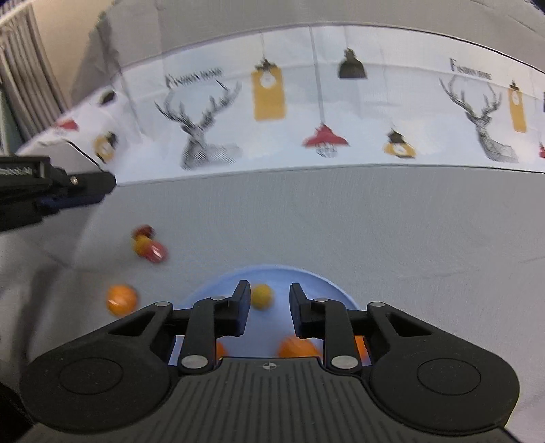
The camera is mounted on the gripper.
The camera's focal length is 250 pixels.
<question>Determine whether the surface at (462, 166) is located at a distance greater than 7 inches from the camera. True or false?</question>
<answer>True.</answer>
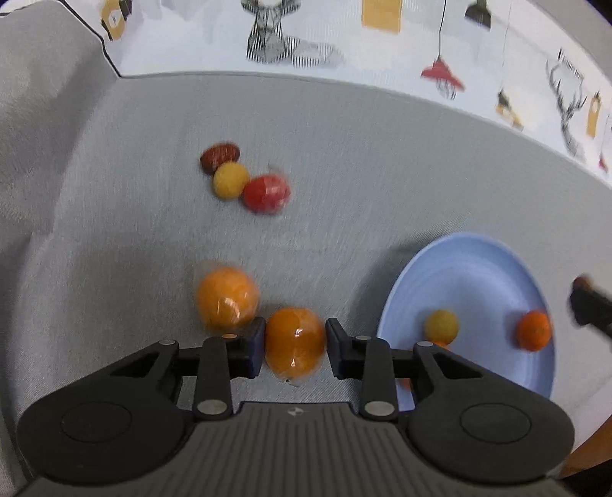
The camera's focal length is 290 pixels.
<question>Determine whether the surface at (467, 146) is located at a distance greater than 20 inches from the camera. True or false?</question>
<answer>False.</answer>
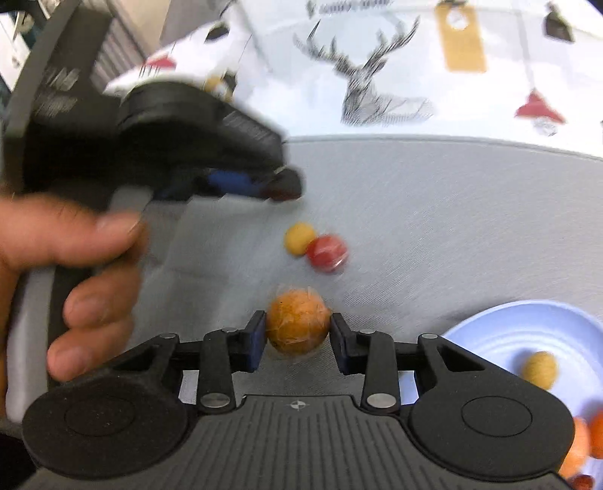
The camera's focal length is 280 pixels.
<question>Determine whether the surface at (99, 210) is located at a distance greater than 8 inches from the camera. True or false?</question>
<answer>False.</answer>
